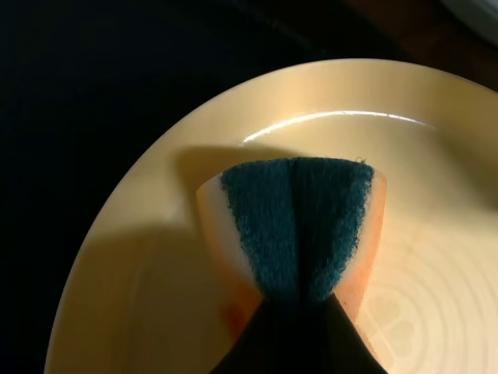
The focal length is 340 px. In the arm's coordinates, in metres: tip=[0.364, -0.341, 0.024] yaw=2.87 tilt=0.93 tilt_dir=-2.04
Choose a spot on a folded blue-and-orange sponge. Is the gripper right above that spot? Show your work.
Folded blue-and-orange sponge: pixel (296, 234)
Where the gripper would land: (294, 307)
Gap right in the picture ≈ -0.004 m
Gap up in the picture ≈ 0.015 m
Picture right, in the arm's axes = (cos(yaw), sin(yaw)) = (cos(2.87), sin(2.87)) = (-0.963, 0.268)
Picture up, in the arm's axes = (-sin(yaw), cos(yaw)) = (-0.268, -0.963)
Move = gap right × picture right + gap up × picture up = -0.004 × (-0.963, 0.268) + 0.015 × (-0.268, -0.963) = (0.000, -0.016) m
New position = tip + move = (0.364, -0.341) + (0.000, -0.016) = (0.364, -0.357) m
Distance to move = √(0.000² + (-0.016)²) = 0.016 m
Lined up (within 0.02 m)? 0.016 < 0.02, so yes
